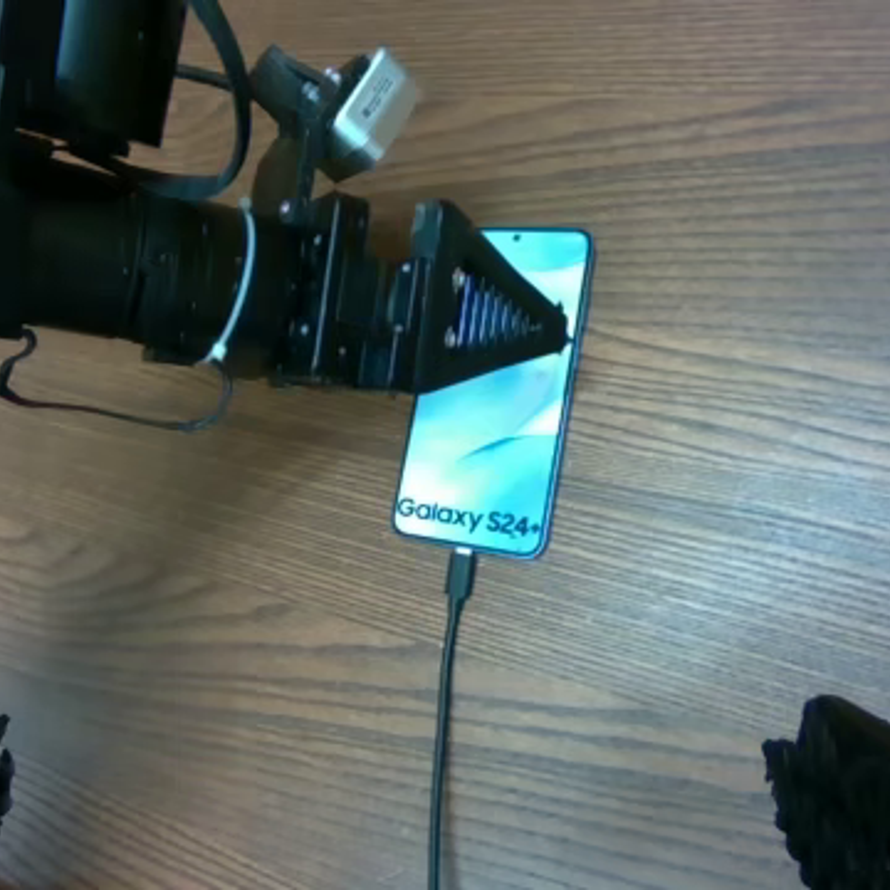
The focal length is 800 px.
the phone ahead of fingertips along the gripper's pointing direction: 28 centimetres.
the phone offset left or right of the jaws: 4 centimetres right.
